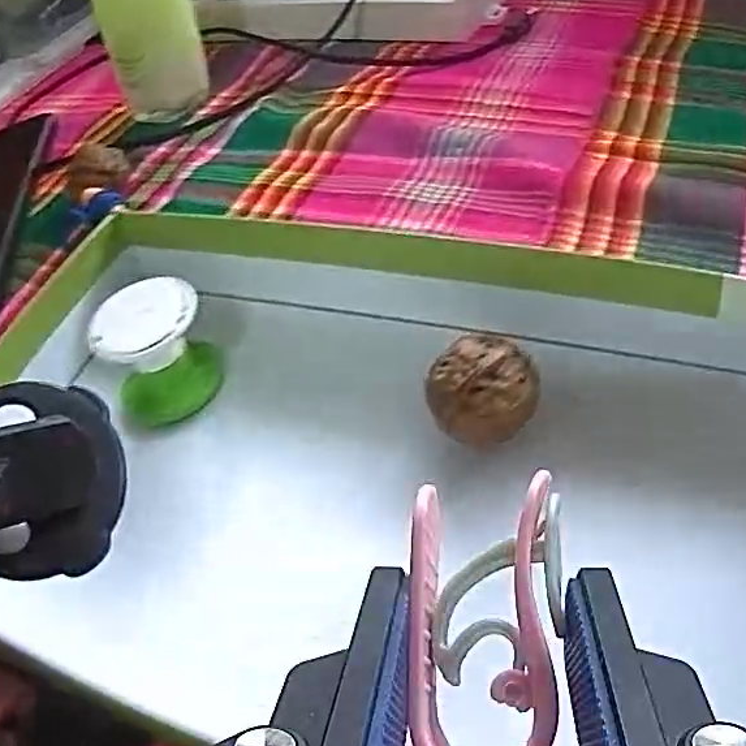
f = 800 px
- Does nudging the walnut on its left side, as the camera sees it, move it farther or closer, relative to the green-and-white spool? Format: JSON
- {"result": "farther"}
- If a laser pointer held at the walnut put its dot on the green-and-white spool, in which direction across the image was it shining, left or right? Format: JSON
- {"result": "left"}
